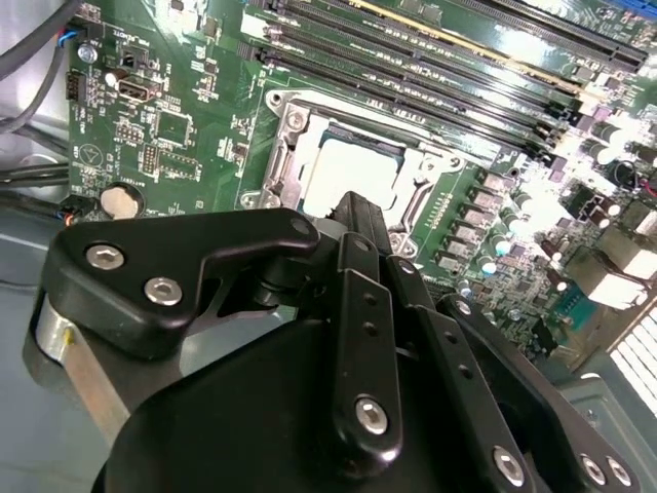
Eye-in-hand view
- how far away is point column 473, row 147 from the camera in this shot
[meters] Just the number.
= 0.204
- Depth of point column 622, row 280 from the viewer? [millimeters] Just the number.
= 207
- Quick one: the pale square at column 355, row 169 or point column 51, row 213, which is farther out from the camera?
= point column 51, row 213
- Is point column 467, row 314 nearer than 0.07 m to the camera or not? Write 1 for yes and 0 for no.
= 0
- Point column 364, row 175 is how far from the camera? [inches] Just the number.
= 8.1
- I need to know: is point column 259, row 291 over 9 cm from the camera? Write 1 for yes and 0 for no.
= 1
